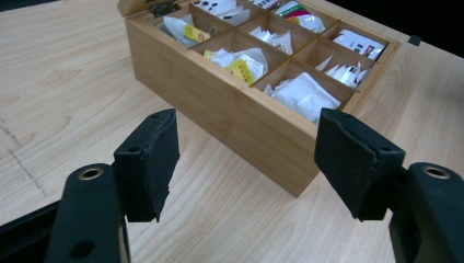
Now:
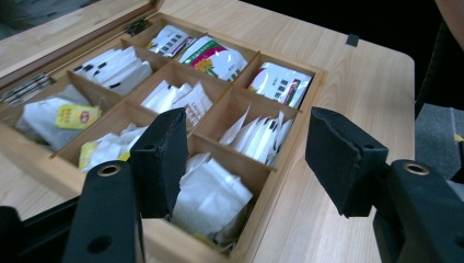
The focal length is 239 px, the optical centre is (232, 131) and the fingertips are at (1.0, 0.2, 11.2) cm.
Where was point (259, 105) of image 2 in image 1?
[340, 55]
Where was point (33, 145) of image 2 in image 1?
[174, 39]
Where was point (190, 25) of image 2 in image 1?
out of view
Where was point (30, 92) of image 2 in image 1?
[162, 11]
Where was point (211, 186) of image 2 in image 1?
[309, 90]
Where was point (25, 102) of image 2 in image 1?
[161, 16]
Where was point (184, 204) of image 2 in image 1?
[285, 99]
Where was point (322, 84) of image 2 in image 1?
[395, 51]
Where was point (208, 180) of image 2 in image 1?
[307, 85]
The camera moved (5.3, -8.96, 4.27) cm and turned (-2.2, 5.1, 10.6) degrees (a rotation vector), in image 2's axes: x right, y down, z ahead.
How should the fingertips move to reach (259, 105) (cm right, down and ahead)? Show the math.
Same point in image 1: (340, 55)
Lens distortion: small
Corrected for the turn = (340, 55) rotated by (2.2, -5.1, -10.6) degrees = (301, 31)
Disparity in y = 31 - 105 = -74 px
Pixels from centre = 31 - 131 = -100 px
Depth = (focal length * move down - pixels from centre * move ahead) / disparity = (239 * (-8.96) - (-100) * 4.27) / (-74) = (-2141.44 - (-427)) / (-74) = -1714.44 / (-74) = 23.2 cm
Right of the camera = (x - centre x) * depth / focal length = (259 - 232) * 23.2 / 239 = 2.6 cm
Down from the camera = (y - centre y) * depth / focal length = (105 - 131) * 23.2 / 239 = -2.5 cm
Offset = (right, down, depth) - fingertips = (2.6, -2.5, 23.2) - (1.0, 0.2, 11.2) = (1.6, -2.7, 12.0) cm
Would closing now pinch that exact spot? no
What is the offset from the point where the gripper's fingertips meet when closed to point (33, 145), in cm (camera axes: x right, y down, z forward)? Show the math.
Same point in image 1: (174, 39)
Lens distortion: small
Corrected for the turn = (174, 39) rotated by (2.2, -5.1, -10.6) degrees = (132, 40)
Disparity in y = 40 - 145 = -105 px
Pixels from centre = 40 - 131 = -91 px
Depth = (focal length * move down - pixels from centre * move ahead) / disparity = (239 * (-8.96) - (-91) * 4.27) / (-105) = (-2141.44 - (-388.57)) / (-105) = -1752.87 / (-105) = 16.7 cm
Right of the camera ≈ -14.1 cm
Down from the camera ≈ 1.0 cm
Offset = (right, down, depth) - fingertips = (-14.1, 1.0, 16.7) - (1.0, 0.2, 11.2) = (-15.1, 0.8, 5.5) cm
Would closing now pinch that exact spot? no
